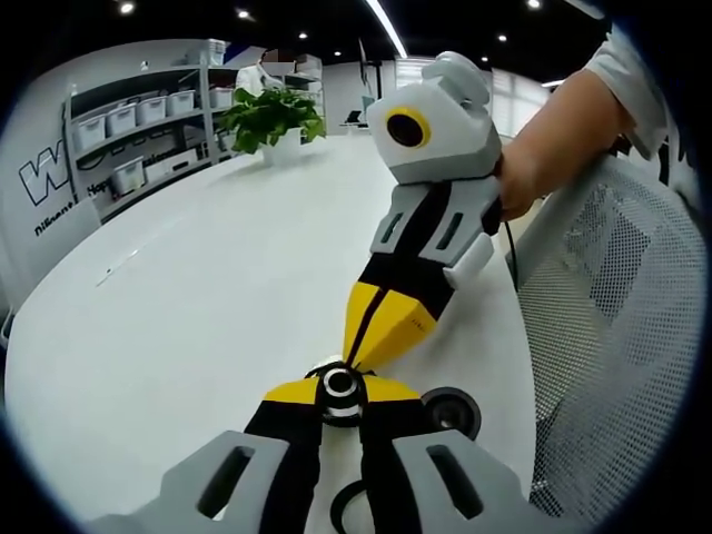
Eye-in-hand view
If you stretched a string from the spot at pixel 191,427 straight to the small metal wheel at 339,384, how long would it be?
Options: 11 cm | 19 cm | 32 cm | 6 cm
11 cm

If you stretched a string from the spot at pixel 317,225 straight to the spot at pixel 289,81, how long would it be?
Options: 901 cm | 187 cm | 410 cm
410 cm

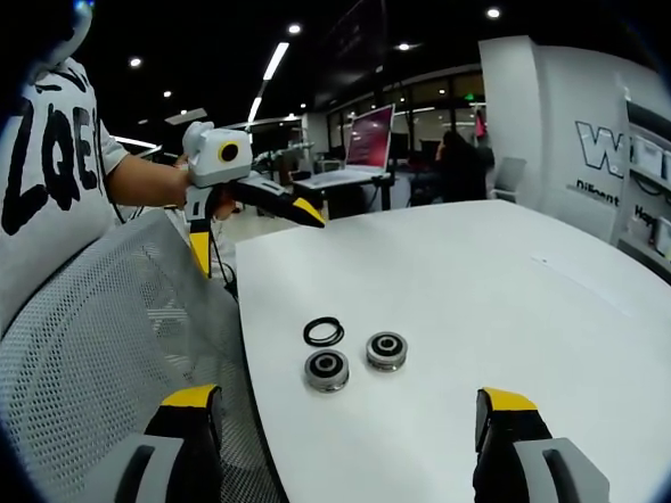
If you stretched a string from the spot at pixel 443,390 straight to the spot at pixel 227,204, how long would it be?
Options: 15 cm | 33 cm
33 cm

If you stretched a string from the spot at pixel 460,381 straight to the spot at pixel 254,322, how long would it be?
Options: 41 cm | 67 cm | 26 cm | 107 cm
26 cm

